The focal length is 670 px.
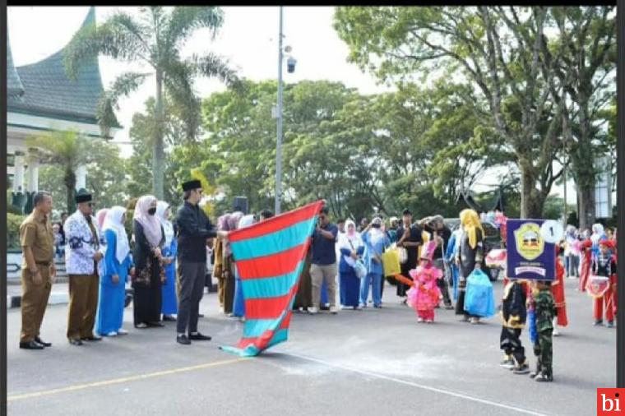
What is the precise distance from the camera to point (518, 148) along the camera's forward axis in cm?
2097

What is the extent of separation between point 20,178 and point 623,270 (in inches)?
1200

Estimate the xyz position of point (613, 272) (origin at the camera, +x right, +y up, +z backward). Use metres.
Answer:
(4.22, -0.90, -9.38)

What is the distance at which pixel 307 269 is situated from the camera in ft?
35.7

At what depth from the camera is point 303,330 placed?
891cm

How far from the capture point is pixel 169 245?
9812 millimetres

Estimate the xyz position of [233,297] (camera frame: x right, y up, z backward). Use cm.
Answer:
(-118, -134, -1011)

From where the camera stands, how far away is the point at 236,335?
27.7 feet

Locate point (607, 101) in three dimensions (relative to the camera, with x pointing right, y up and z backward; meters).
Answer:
(11.67, 4.21, -26.55)

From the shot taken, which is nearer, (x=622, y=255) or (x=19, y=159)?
(x=622, y=255)

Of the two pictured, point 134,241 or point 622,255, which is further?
point 134,241

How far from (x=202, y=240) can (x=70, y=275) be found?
62.2 inches

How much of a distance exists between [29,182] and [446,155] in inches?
727

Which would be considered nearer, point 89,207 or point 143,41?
point 89,207

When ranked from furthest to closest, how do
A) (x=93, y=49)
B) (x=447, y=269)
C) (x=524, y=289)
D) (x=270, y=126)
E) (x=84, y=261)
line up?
(x=270, y=126)
(x=93, y=49)
(x=447, y=269)
(x=84, y=261)
(x=524, y=289)

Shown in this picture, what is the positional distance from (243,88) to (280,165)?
10.1 ft

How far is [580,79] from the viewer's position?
22.1m

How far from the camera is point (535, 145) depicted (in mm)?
29328

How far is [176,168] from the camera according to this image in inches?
1629

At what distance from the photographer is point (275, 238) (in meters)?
7.26

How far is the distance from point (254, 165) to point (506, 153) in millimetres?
13200

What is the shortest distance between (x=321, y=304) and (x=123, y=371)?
5.15 meters

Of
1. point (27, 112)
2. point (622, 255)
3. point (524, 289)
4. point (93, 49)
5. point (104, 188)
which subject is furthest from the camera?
point (104, 188)
